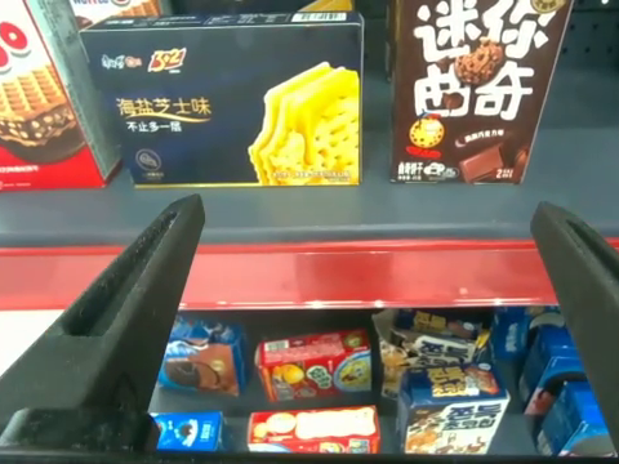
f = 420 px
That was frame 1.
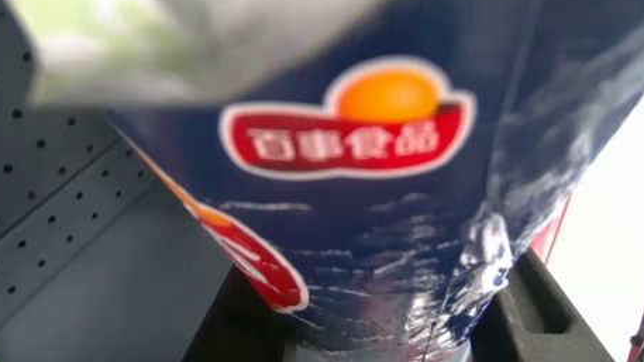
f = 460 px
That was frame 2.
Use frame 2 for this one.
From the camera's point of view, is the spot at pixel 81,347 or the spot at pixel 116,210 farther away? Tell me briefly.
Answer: My answer is the spot at pixel 116,210.
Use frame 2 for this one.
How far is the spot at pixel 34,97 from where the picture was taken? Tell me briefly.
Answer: About 30.0 cm.
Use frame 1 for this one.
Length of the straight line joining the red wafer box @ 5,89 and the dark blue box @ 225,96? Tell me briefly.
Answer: Straight line: 13.3 cm.
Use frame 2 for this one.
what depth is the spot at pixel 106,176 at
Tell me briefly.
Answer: I'd estimate 36.2 cm.
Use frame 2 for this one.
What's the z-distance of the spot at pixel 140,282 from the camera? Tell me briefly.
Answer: The spot at pixel 140,282 sits about 33.9 cm away.
